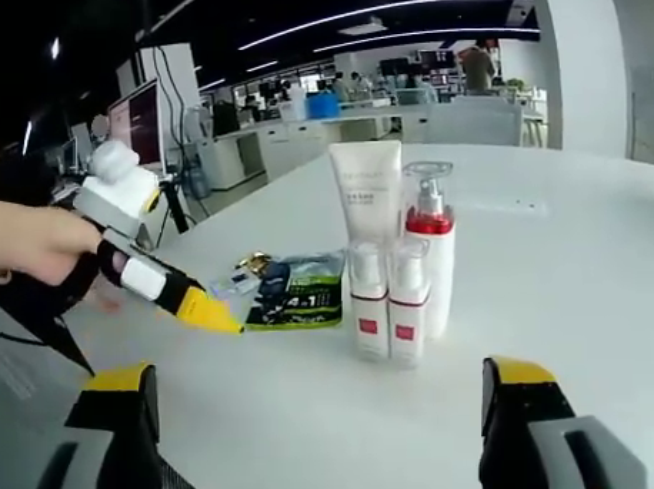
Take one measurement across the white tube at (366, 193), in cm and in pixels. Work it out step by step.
Physical size ≈ 5.0 cm
Endpoints: (340, 193), (400, 193)
Size in the image = 400 - 340 = 60 px
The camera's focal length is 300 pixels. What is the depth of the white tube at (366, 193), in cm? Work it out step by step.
Depth = focal length · physical size / size in the image = 300 · 5.0 / 60 = 25.0 cm
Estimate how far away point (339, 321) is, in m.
0.32
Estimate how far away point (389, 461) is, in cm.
16.4
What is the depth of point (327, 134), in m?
2.71
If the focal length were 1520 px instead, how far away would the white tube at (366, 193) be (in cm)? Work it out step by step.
Depth = focal length · physical size / size in the image = 1520 · 5.0 / 60 = 126.7 cm
